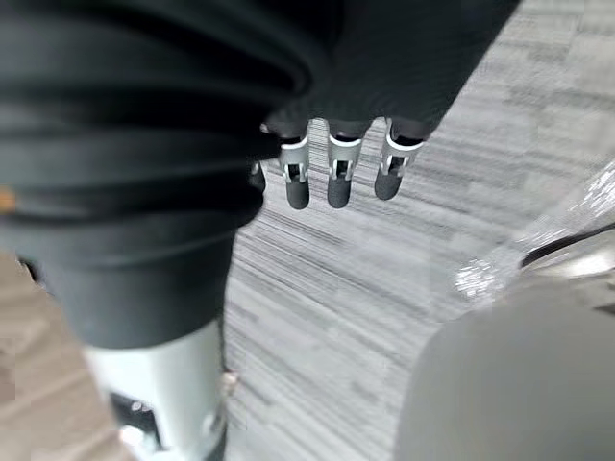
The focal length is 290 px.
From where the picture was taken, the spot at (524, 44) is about 47 cm away.
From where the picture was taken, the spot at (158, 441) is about 7 cm away.
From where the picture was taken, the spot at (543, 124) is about 48 cm away.
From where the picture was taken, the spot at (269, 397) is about 93 cm away.
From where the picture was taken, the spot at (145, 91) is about 4 cm away.
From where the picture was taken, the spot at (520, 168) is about 51 cm away.
